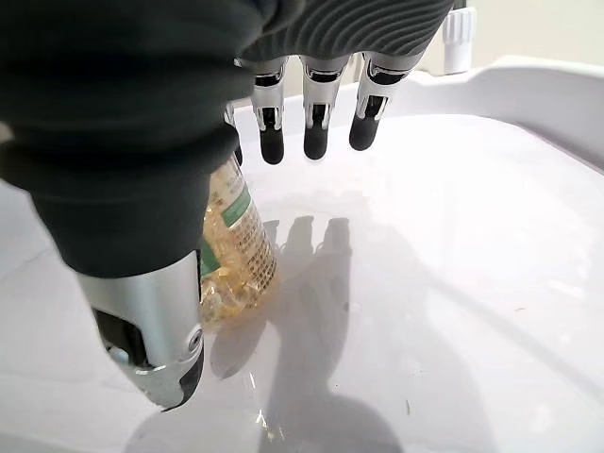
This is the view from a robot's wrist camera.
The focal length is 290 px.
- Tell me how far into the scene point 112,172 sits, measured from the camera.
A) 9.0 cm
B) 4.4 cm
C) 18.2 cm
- B
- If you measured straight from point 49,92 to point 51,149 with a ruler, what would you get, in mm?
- 9 mm
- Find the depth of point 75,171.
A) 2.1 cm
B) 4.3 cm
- B
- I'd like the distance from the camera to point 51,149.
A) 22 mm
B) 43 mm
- B
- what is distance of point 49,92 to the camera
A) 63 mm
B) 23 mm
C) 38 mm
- C
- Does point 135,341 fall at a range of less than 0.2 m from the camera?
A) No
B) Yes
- B
